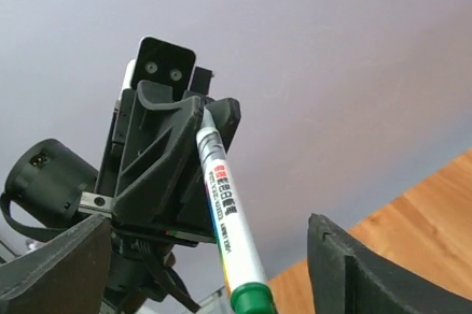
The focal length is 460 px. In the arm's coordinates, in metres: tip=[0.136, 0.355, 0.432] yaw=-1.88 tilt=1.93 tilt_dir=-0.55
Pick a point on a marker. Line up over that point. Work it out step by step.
Marker: pixel (246, 279)
Spot straight below the gripper: (209, 226)
Offset right in the picture ~ 0.014 m
Offset up in the picture ~ -0.037 m
Picture right, in the arm's axes = (cos(yaw), sin(yaw)) = (cos(-1.88), sin(-1.88)) = (-0.304, -0.953)
Picture up, in the arm's axes = (-sin(yaw), cos(yaw)) = (0.953, -0.304)
Move = offset right * picture right + offset up * picture up = 0.014 * (-0.304, -0.953) + (-0.037) * (0.953, -0.304) = (-0.040, -0.002) m
New position = tip + move = (0.136, 0.355) + (-0.040, -0.002) = (0.096, 0.353) m
Distance to move = sqrt((-0.040)**2 + (-0.002)**2) = 0.040 m
Already lined up (within 0.02 m)? 0.040 >= 0.02, so no
